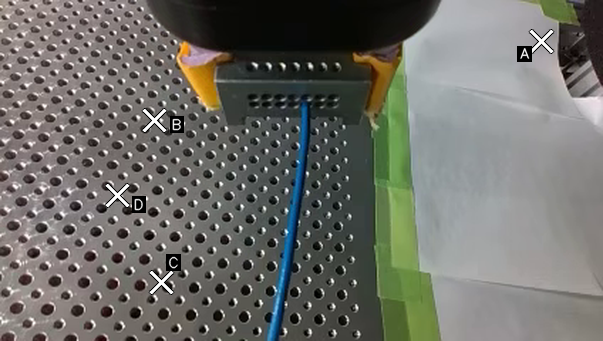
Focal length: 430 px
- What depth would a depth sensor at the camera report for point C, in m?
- Point C has a depth from the camera of 0.333 m.
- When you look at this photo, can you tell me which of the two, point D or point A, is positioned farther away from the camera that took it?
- Of the two, point D and point A, the farther is point A.
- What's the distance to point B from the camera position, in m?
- The estimated depth of point B from the camera is 0.402 m.
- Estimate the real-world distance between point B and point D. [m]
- From point B to point D it is 0.081 m.
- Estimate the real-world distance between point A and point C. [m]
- Measured in 3D, the distance from point A to point C is 0.609 m.
